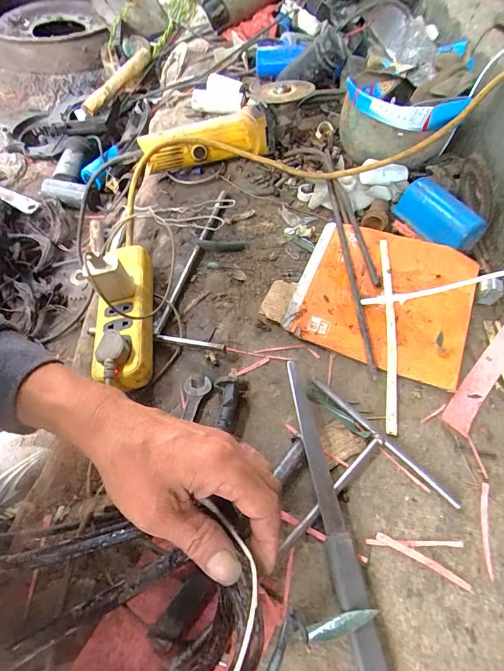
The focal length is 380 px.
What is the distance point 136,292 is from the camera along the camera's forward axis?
1.438ft

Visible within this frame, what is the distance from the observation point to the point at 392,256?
0.51 meters

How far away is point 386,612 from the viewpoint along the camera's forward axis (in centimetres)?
31.0

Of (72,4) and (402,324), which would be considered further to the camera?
(72,4)

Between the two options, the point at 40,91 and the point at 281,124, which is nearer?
the point at 281,124

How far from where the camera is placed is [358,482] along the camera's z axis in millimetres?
364

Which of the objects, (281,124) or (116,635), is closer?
(116,635)

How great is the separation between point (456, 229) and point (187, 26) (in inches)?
38.19

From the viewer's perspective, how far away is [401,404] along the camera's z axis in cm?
41.0

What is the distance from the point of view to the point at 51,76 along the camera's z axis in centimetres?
100.5

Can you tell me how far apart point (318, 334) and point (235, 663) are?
309 mm

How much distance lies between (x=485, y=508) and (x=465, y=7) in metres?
0.76

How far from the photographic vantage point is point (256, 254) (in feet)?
1.77

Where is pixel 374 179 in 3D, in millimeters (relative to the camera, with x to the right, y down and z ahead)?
(183, -233, 573)

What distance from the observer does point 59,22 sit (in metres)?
1.20

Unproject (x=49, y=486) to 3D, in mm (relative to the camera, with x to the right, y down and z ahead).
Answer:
(-199, 148, 374)

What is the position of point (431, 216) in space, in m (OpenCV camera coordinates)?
(0.245, -0.162, 0.521)

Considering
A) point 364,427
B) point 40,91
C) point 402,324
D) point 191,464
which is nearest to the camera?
point 191,464

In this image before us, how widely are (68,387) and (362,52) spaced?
2.493 ft

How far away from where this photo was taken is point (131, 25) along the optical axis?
1.01 metres

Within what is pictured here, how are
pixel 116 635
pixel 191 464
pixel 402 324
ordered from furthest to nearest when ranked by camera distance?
1. pixel 402 324
2. pixel 116 635
3. pixel 191 464

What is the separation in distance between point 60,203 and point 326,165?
0.56 m

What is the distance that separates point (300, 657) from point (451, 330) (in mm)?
353
